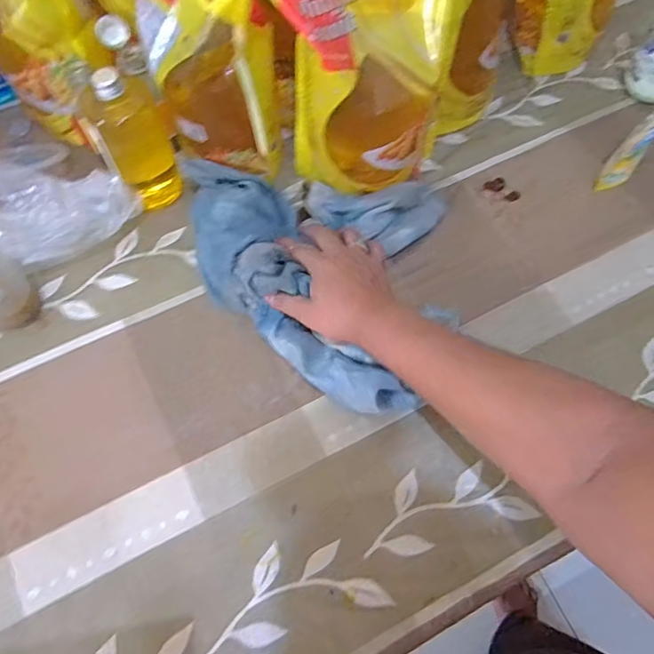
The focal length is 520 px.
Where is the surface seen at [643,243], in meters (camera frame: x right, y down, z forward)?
(0.351, -0.093, 0.572)

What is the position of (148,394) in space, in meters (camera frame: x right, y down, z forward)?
(-0.178, 0.068, 0.515)

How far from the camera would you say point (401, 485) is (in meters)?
0.474

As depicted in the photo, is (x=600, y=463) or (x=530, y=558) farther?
(x=530, y=558)

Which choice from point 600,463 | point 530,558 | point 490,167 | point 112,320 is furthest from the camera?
point 490,167

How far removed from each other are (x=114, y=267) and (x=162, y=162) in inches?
5.13

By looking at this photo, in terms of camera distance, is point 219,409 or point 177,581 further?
point 219,409

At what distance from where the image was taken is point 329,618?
43.0 centimetres

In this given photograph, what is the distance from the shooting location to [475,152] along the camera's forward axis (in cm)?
64.1

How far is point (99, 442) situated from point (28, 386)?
0.098 meters

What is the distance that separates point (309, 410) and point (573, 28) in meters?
0.574

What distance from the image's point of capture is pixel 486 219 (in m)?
0.613

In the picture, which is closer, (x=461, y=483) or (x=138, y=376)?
(x=461, y=483)

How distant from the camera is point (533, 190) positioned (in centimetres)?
61.6

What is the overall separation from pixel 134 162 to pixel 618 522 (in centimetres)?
54.4

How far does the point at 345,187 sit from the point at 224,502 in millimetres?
353

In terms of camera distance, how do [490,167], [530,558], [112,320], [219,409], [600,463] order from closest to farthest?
[600,463]
[530,558]
[219,409]
[112,320]
[490,167]

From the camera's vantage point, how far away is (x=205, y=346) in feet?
1.737

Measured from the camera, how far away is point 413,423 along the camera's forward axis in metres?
0.496

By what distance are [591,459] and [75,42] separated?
0.624 meters

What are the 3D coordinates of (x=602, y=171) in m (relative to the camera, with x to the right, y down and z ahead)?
(0.323, -0.182, 0.604)

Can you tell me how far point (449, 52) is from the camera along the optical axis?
48.2 cm

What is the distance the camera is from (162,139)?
572 millimetres
